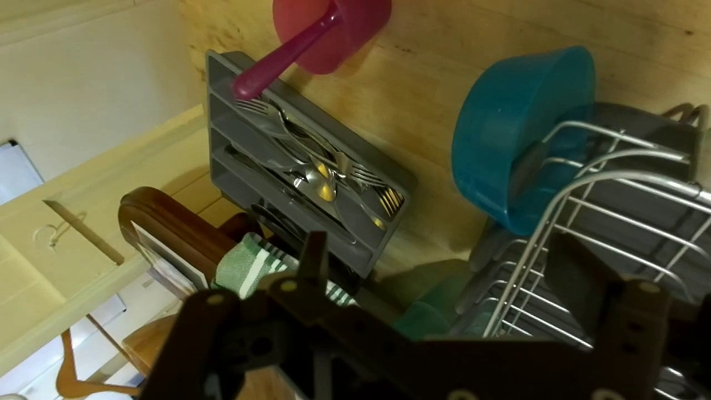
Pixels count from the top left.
measured distance pixel (384,175) to the drying rack at (611,211) = 8.6 in
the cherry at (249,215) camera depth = Can't see any cherry
pixel of the blue bowl = (522,129)
